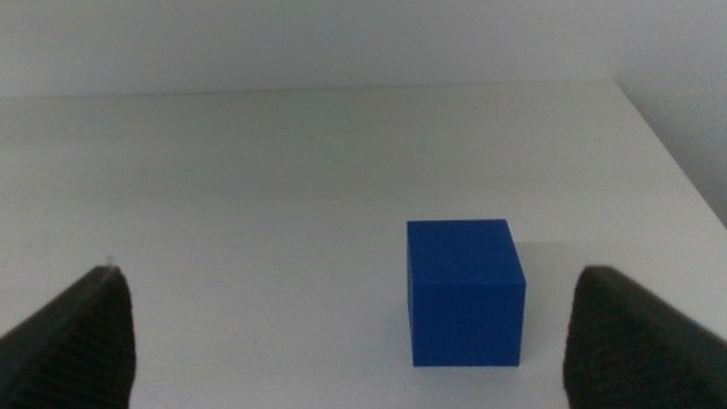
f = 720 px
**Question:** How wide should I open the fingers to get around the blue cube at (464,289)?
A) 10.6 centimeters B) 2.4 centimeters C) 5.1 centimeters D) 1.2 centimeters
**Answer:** C

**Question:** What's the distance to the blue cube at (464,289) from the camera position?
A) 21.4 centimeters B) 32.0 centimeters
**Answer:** B

